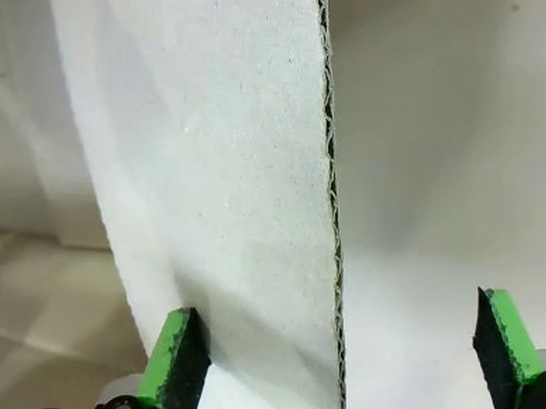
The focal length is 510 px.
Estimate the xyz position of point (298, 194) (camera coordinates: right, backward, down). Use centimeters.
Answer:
(0.6, -11.4, -0.2)

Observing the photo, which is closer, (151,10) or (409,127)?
(151,10)

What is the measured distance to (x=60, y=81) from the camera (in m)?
0.28

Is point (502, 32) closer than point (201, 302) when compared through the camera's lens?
No

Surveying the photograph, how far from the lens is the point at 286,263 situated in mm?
126

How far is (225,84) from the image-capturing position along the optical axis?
0.11m

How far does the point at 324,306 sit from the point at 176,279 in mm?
48

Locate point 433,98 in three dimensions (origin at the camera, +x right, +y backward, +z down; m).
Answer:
(0.074, -0.225, -0.049)

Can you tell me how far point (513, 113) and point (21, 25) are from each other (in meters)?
0.27

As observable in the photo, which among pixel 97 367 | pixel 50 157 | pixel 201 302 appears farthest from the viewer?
pixel 50 157

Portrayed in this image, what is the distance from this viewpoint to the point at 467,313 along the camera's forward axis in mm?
277

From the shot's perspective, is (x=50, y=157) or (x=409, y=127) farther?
(x=50, y=157)

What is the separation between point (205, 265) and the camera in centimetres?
14.1

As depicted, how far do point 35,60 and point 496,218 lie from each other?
0.28 m

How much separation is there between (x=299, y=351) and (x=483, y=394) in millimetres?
230

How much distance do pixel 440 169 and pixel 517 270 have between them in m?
0.07

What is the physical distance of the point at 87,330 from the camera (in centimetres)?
26.2

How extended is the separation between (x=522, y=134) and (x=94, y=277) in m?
0.26

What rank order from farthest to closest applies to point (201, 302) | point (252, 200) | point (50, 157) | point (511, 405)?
point (50, 157) > point (201, 302) > point (252, 200) > point (511, 405)

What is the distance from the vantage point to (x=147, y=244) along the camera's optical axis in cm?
15.0

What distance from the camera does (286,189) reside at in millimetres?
115

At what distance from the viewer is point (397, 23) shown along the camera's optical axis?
0.699 ft

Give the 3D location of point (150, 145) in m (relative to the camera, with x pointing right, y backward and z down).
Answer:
(-0.033, -0.132, -0.015)
